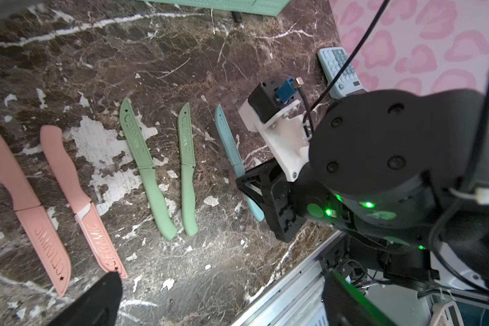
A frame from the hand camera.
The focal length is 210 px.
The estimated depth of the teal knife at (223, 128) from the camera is 0.320 metres.
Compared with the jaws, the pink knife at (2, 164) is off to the left.
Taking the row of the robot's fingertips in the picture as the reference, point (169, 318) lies below it.
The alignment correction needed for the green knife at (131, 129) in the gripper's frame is 0.109 metres to the left and 0.011 metres up.
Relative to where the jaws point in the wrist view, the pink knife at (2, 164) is 0.004 metres up.
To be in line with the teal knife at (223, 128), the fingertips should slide 0.003 metres to the right.
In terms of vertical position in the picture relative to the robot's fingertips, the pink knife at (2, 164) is further up.
